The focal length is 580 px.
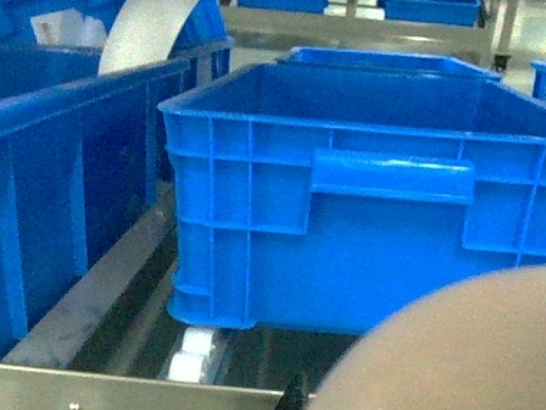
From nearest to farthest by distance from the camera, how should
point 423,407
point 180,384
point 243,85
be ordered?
point 423,407, point 180,384, point 243,85

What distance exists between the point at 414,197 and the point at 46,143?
0.830 feet

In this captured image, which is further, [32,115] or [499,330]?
[32,115]

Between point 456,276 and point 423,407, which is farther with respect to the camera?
point 456,276

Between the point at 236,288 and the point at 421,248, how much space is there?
0.139 m

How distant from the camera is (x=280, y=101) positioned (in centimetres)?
80.8

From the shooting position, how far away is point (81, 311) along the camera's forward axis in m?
0.427

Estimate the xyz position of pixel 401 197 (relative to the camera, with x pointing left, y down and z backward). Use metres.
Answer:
(-0.083, -0.004, -0.370)

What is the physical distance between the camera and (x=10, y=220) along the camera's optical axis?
0.376 m

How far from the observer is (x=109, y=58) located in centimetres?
72.8

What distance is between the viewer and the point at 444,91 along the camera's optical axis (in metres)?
0.770

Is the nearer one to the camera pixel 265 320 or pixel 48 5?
pixel 265 320

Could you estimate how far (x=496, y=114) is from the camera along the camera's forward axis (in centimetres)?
67.7

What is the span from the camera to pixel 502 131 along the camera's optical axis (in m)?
0.648

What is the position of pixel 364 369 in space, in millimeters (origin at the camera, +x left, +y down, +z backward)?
(-12, 22, -75)

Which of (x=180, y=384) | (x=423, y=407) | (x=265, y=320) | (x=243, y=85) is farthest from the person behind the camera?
(x=243, y=85)

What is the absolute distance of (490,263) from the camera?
408mm

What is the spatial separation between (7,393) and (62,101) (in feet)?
0.641

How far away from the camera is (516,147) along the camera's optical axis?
36.9cm

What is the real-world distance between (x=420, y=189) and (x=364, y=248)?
67 mm

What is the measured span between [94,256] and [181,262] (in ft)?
0.389

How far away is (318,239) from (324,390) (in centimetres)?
33.1

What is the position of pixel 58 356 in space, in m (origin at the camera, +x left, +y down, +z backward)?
(0.138, 0.098, -0.376)
